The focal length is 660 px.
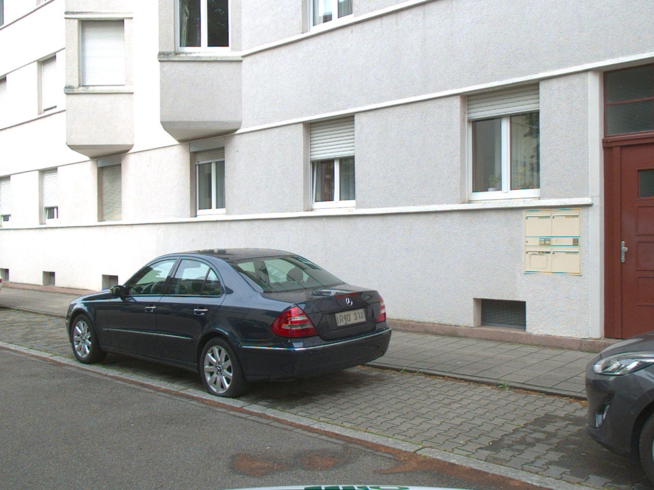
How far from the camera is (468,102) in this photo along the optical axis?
961 cm

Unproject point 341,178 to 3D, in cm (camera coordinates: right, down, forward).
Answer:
(26, -112, 1154)

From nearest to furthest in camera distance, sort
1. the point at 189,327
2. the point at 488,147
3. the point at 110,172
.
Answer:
the point at 189,327 < the point at 488,147 < the point at 110,172

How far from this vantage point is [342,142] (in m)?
11.2

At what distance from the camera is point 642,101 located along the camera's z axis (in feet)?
26.5

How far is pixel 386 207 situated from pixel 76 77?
9.05 metres

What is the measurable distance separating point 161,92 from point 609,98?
8.14 m

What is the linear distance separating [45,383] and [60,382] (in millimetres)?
220

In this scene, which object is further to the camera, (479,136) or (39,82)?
(39,82)

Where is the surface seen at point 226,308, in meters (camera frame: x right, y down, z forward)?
(-1.03, 0.62, 6.77)

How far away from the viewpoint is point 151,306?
767 cm

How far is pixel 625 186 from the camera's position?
820 centimetres

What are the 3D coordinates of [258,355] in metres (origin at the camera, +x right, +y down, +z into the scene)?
(-0.67, 1.03, 6.46)

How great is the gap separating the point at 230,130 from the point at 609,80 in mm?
7132

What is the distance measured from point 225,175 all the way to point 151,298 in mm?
5764

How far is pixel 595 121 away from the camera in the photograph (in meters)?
8.25

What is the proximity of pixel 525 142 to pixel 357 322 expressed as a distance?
4.29 m

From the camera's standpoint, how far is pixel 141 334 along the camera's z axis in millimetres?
7741

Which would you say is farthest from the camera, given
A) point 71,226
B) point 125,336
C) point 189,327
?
point 71,226

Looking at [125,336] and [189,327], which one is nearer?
[189,327]

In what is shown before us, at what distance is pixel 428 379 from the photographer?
7416 mm

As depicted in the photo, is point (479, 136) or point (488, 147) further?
point (488, 147)

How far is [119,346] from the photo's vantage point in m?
8.16
